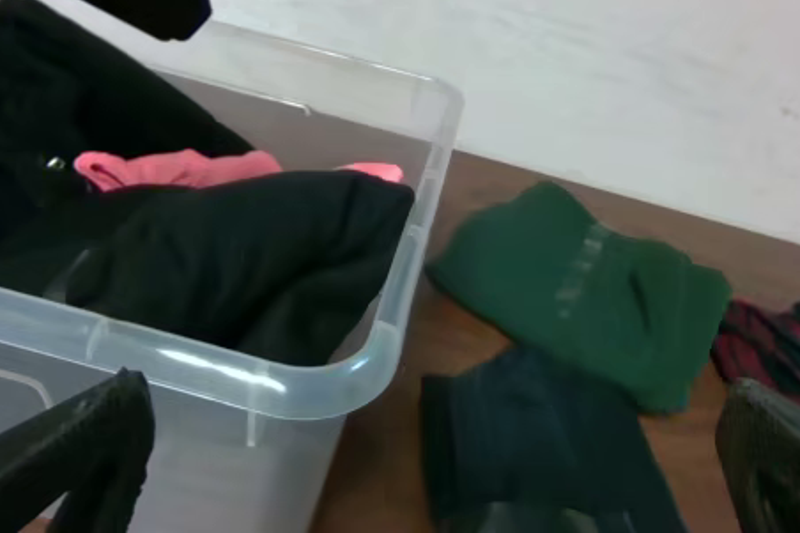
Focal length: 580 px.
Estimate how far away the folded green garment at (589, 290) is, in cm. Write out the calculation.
True size ≈ 17.6 cm
Edge pixels: (466, 221), (707, 356)
Apparent size = √((707 - 466)² + (356 - 221)²) = 276 px
Depth = focal length × true size / apparent size = 580 × 17.6 / 276 = 37.0 cm
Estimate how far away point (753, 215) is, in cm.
60.3
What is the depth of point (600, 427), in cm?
27.5
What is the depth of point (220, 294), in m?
0.211
